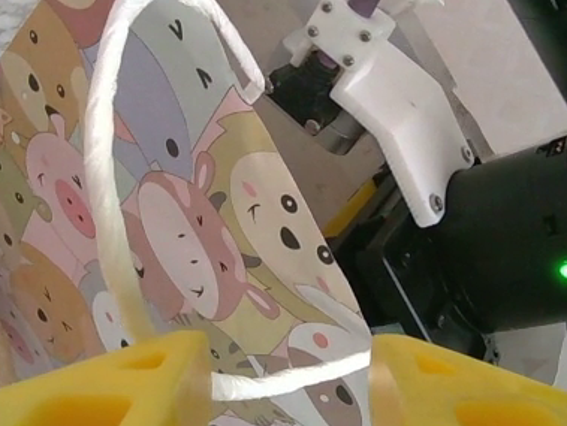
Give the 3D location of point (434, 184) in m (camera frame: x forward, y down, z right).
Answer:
(0.186, -0.009, 0.048)

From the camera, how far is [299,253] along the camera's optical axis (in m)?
0.162

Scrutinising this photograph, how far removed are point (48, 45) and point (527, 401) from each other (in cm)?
19.0

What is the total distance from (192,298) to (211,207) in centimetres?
3.7

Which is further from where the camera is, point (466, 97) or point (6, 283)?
point (466, 97)

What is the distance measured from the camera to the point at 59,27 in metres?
0.195

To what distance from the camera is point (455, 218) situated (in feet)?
0.603

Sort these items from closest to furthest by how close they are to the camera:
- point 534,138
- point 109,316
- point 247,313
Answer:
point 247,313
point 109,316
point 534,138

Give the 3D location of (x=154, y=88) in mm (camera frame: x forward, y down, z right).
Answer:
(175, -38, -39)

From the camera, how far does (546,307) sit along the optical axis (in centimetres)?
17.5

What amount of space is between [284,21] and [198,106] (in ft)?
0.377

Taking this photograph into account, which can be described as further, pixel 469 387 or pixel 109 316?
pixel 109 316

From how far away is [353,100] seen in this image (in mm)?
178

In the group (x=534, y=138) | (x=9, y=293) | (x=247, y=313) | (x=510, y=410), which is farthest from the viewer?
(x=534, y=138)

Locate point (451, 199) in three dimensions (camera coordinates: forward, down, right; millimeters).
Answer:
(187, -4, 54)

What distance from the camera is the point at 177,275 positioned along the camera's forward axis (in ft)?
0.648

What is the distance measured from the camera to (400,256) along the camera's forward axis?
0.173 m

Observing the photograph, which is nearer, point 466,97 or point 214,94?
point 214,94

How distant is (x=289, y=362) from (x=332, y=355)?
0.019 meters

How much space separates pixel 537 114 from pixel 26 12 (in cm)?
49.7

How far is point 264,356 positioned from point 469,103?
0.533 m

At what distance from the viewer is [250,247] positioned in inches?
6.77

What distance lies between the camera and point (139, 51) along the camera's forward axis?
0.174 meters
